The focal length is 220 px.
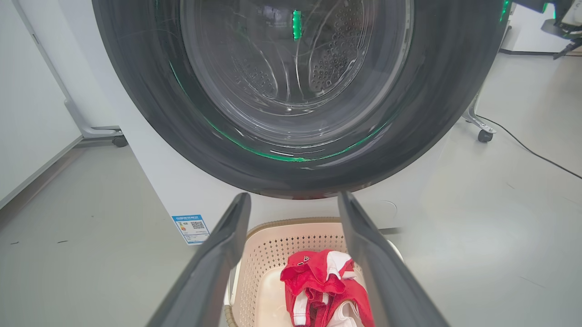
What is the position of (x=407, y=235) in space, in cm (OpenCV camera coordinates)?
(29.0, 18.8, 56.2)

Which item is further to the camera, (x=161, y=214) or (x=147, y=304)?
(x=161, y=214)

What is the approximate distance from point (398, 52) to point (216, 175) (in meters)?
0.333

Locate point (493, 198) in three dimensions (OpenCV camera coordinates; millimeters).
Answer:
(610, 113, 668)

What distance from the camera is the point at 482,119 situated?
109.9 centimetres

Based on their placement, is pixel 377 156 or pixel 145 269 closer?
pixel 377 156

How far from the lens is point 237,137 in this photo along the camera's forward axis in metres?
0.362

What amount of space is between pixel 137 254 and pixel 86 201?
321mm

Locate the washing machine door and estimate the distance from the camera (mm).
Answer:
(136, 91), 299 mm

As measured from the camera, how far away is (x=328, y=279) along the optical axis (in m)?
0.336

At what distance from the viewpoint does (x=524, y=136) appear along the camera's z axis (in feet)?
3.145

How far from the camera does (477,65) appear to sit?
24.9cm

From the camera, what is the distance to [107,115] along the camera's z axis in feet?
2.966

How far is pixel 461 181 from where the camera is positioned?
0.728 metres

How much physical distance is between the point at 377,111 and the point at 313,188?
0.160 m

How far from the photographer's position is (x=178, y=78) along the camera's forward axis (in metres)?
0.319

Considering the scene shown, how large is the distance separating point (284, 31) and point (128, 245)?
61.2 cm

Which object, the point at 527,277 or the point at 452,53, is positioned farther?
the point at 527,277
